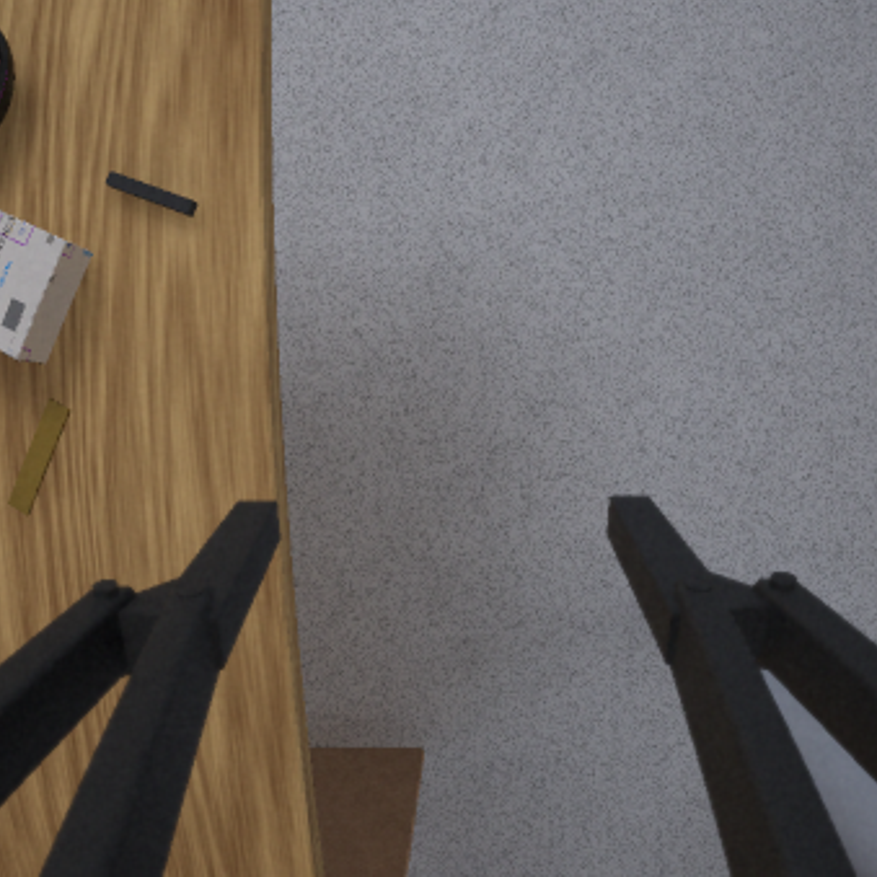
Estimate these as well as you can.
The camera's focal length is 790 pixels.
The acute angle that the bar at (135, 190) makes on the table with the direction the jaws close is 23 deg.
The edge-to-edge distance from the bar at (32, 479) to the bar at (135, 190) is 13.5 centimetres.
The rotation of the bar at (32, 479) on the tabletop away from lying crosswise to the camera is 64 deg.
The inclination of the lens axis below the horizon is 87 deg.
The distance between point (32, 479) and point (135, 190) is 18.9 centimetres.
